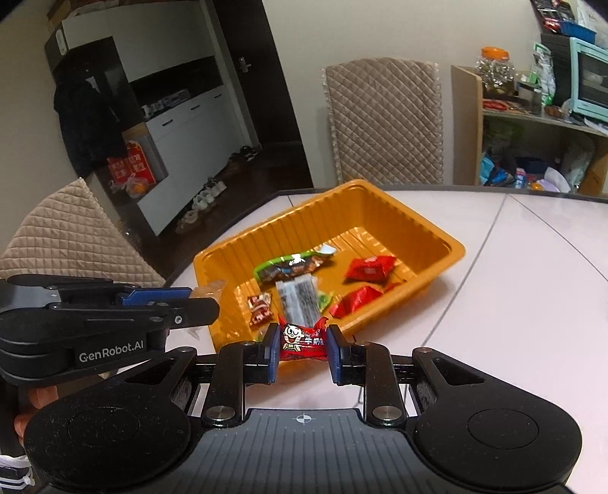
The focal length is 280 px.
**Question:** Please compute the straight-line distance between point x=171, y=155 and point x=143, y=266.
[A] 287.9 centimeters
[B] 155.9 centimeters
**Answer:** [B]

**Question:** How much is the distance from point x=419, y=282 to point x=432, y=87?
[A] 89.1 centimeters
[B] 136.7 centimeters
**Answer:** [A]

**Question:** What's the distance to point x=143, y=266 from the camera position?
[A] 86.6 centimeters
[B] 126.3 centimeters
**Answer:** [A]

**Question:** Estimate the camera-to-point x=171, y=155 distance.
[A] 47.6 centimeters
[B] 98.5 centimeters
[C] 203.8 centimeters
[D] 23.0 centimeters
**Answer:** [C]

